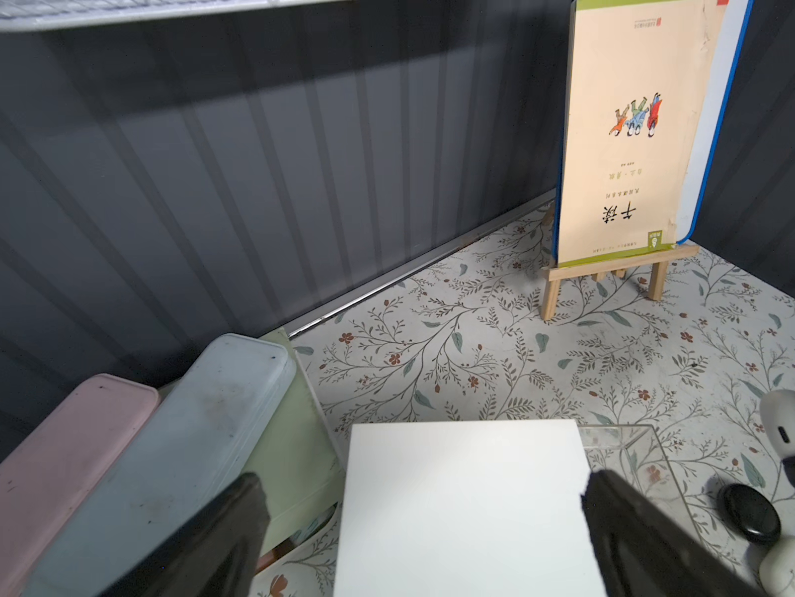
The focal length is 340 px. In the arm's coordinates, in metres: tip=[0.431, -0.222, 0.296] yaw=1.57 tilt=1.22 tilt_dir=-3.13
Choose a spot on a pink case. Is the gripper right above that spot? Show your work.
Pink case: at (53, 469)
Where the gripper would land: (430, 562)
Gap right in the image ~ -0.285 m
Gap up in the image ~ 0.056 m
Image right, in the arm's axes = (cos(yaw), sin(yaw)) = (cos(1.57), sin(1.57)) = (0.001, 1.000)
Image up, in the arm's axes = (-sin(yaw), cos(yaw)) = (-1.000, 0.001)
Move = gap right * image right + gap up * image up = -0.285 * (0.001, 1.000) + 0.056 * (-1.000, 0.001) = (-0.056, -0.285) m
New position = tip + move = (0.431, -0.222) + (-0.056, -0.285) = (0.375, -0.507) m
Distance to move = sqrt((-0.056)**2 + (-0.285)**2) = 0.290 m
Lined up (within 0.02 m)? 0.290 >= 0.02, so no
